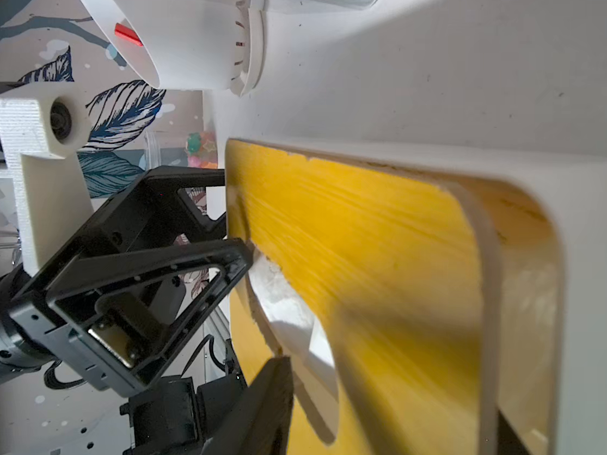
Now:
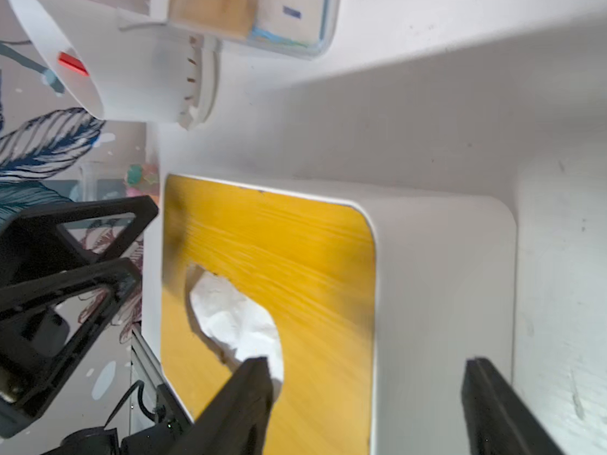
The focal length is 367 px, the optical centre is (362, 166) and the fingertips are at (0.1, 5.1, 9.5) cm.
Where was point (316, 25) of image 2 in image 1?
out of view
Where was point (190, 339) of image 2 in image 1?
[250, 325]
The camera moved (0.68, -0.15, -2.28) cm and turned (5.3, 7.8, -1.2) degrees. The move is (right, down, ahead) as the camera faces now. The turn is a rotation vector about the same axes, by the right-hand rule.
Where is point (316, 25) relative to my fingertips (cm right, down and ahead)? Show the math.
Same point in image 1: out of view, so can't triangulate
Depth: about 26.4 cm
Right of the camera: about -3.3 cm
Down from the camera: about -9.5 cm
Offset = (right, down, depth) - fingertips = (-3.3, -9.5, 26.4) - (0.1, 5.1, 9.5) = (-3.4, -14.6, 16.9) cm
Between the fingers? no
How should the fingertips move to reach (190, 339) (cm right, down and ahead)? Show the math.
Same point in image 1: (250, 325)
Lens distortion: small, but non-square pixels can throw off triangulation
Depth: about 21.2 cm
Right of the camera: about -10.0 cm
Down from the camera: about 9.3 cm
Offset = (right, down, depth) - fingertips = (-10.0, 9.3, 21.2) - (0.1, 5.1, 9.5) = (-10.1, 4.2, 11.7) cm
Between the fingers? no
